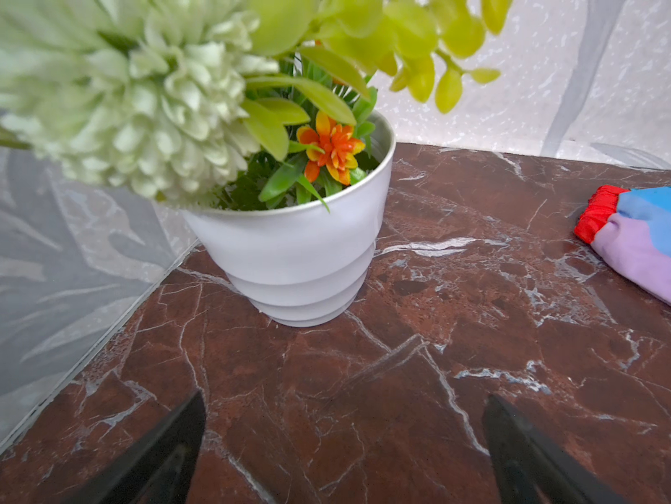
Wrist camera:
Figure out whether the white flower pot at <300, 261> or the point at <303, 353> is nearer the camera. white flower pot at <300, 261>
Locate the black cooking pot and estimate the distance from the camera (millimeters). not found
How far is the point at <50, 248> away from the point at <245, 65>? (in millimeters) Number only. 267
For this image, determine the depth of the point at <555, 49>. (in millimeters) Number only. 312
